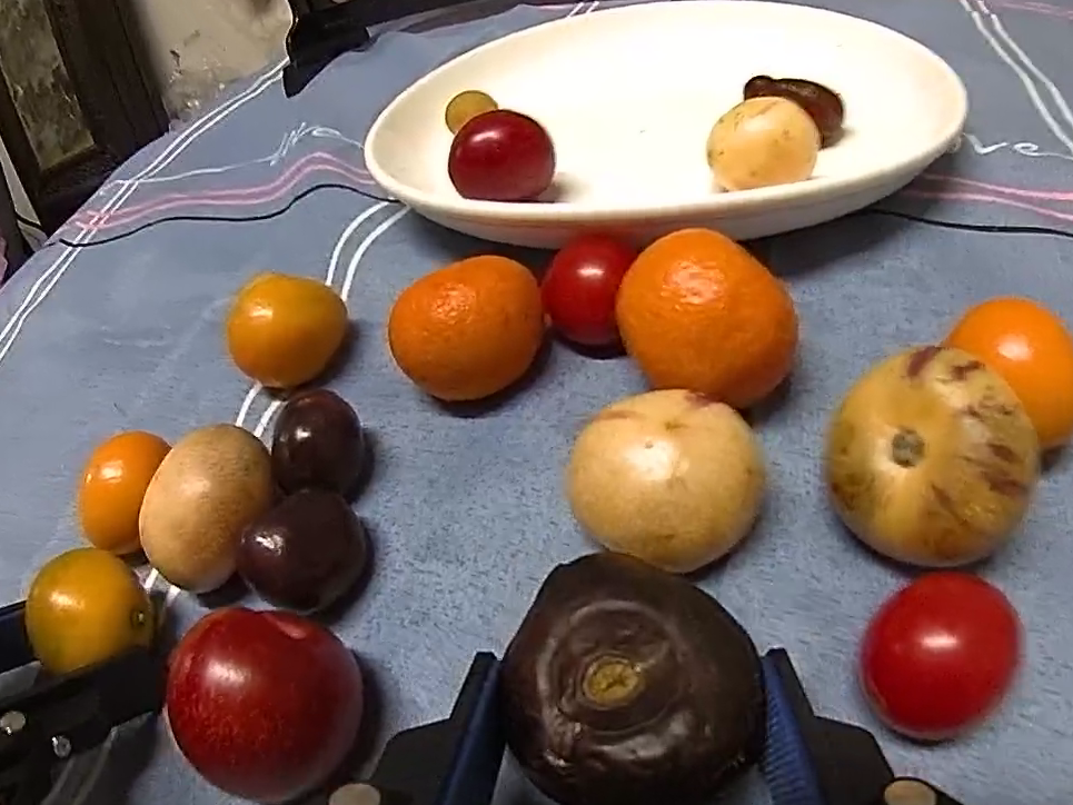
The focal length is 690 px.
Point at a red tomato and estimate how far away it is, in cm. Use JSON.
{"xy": [944, 646], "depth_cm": 10.4}
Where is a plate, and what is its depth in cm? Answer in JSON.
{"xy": [629, 89], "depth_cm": 30.2}
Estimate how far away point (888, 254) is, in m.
0.203
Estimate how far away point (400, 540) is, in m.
0.162
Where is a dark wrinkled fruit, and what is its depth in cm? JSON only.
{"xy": [629, 672], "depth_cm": 10.6}
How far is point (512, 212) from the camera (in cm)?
18.7
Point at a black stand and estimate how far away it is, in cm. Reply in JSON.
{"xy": [326, 23], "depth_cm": 47.5}
